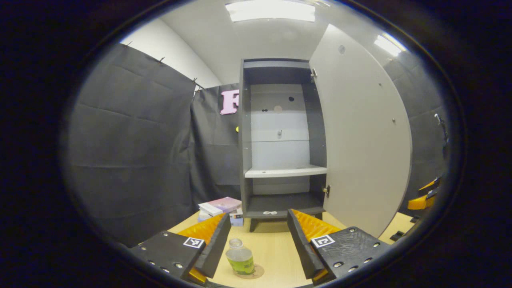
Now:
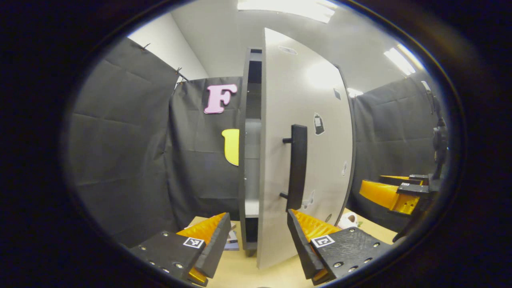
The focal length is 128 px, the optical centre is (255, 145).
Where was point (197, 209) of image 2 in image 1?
[214, 195]
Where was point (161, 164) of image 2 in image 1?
[185, 157]
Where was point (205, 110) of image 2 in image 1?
[221, 112]
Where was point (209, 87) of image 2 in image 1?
[222, 93]
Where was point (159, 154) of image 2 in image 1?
[184, 148]
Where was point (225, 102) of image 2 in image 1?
[237, 104]
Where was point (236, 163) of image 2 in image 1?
hidden
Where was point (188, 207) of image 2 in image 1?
[205, 194]
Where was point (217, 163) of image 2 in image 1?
[232, 154]
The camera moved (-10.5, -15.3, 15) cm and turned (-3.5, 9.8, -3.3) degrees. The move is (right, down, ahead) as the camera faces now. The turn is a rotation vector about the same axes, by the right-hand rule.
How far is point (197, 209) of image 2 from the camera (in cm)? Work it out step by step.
In image 1: (214, 195)
Lens distortion: too large to triangulate
Depth ≈ 84.0 cm
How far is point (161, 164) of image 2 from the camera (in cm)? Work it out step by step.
In image 1: (185, 157)
Lens distortion: too large to triangulate
Depth ≈ 78.5 cm
